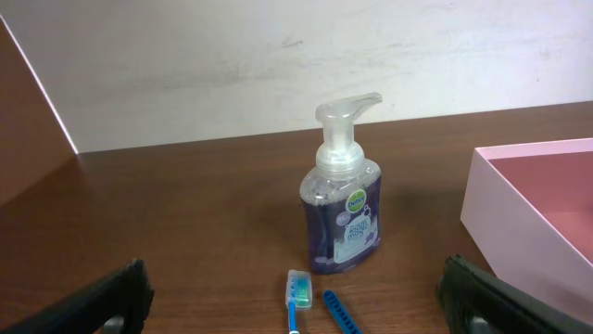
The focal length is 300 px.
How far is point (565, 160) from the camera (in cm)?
29.8
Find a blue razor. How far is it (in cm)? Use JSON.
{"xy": [342, 312], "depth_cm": 25.6}
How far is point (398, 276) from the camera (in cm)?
29.1
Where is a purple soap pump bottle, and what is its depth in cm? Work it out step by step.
Position in the image: (342, 206)
Edge pixels: (300, 183), (380, 183)
Size in the image = 380 − 300 = 80 px
Real size ≈ 7.3 cm
Distance from the camera = focal length × real size ÷ size in the image = 300 × 7.3 ÷ 80 = 27.4 cm
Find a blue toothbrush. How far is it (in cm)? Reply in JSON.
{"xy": [296, 297], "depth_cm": 27.1}
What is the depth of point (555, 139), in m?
0.47
